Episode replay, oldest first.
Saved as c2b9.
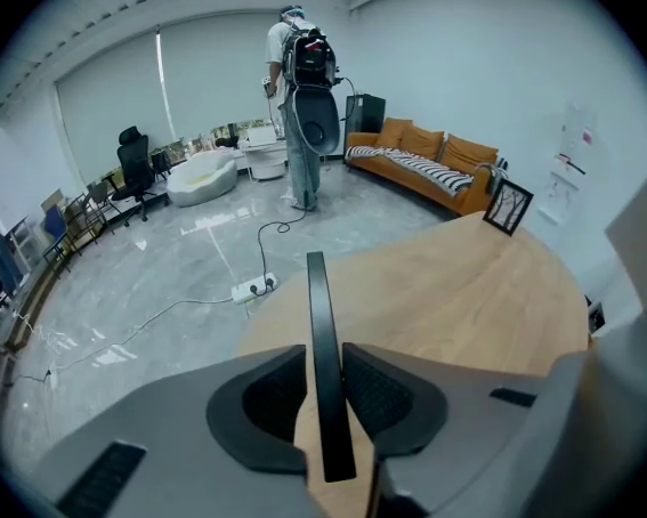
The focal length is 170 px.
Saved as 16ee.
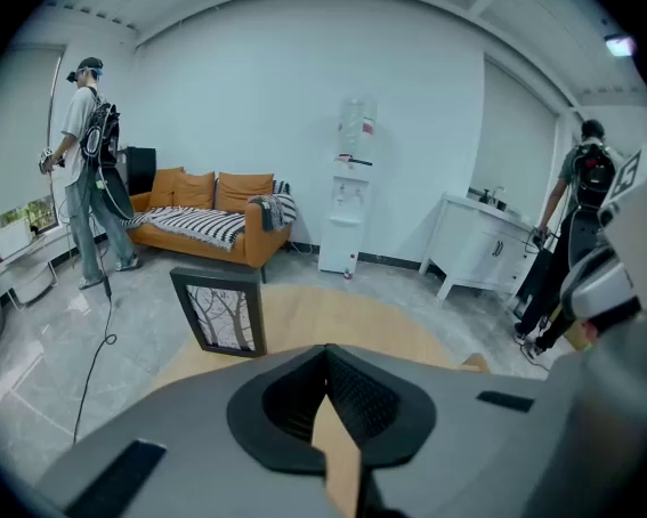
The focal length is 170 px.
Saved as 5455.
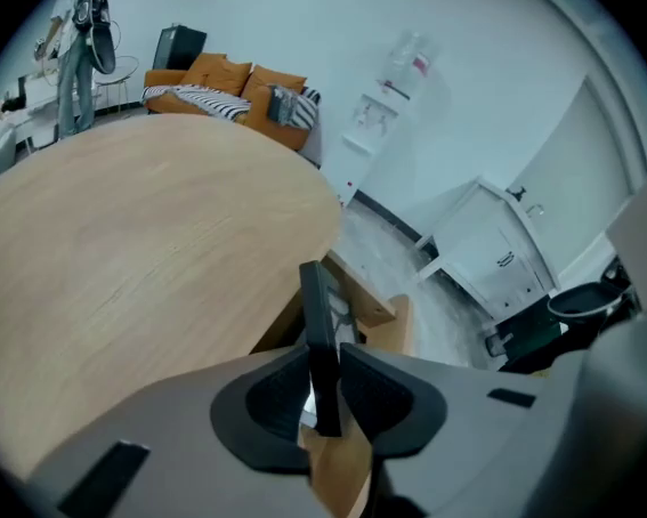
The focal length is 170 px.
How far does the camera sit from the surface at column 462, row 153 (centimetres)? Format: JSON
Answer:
{"estimate_cm": 94.5}
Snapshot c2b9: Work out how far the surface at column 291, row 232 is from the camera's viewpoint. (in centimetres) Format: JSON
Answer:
{"estimate_cm": 117.2}
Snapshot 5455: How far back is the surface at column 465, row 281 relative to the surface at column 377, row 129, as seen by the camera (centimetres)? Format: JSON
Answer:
{"estimate_cm": 14.8}
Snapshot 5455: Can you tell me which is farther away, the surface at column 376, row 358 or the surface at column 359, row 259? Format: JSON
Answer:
{"estimate": "surface at column 359, row 259"}
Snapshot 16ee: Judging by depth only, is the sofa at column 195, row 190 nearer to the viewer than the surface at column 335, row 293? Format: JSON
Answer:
{"estimate": false}
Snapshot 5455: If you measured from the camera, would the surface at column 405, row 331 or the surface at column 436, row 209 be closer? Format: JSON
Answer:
{"estimate": "surface at column 405, row 331"}
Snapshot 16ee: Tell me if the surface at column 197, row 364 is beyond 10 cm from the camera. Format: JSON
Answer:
{"estimate": true}
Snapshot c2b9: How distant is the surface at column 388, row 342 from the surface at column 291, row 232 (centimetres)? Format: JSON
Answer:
{"estimate_cm": 106.0}
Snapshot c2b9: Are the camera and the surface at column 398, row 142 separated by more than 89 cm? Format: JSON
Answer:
{"estimate": true}
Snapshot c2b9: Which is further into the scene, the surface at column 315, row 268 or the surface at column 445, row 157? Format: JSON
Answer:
{"estimate": "surface at column 445, row 157"}
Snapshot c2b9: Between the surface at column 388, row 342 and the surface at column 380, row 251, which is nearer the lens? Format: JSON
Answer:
{"estimate": "surface at column 388, row 342"}
